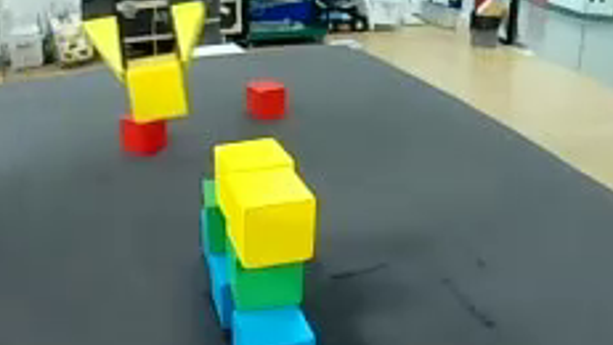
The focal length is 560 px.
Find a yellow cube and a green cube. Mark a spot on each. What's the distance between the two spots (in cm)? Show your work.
Yellow cube: pixel (269, 208), depth ≈ 21.8 cm
Green cube: pixel (258, 287), depth ≈ 24.3 cm
Gap across the image ≈ 3.5 cm
Depth gap = 24.3 - 21.8 = 2.5 cm
Distance = √(gap across the image² + depth gap²) = √(3.5² + 2.5²) = 4.3 cm
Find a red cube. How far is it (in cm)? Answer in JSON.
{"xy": [269, 96], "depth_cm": 54.5}
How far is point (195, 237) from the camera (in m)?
0.361
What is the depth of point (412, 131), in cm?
51.8
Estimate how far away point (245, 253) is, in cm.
22.6
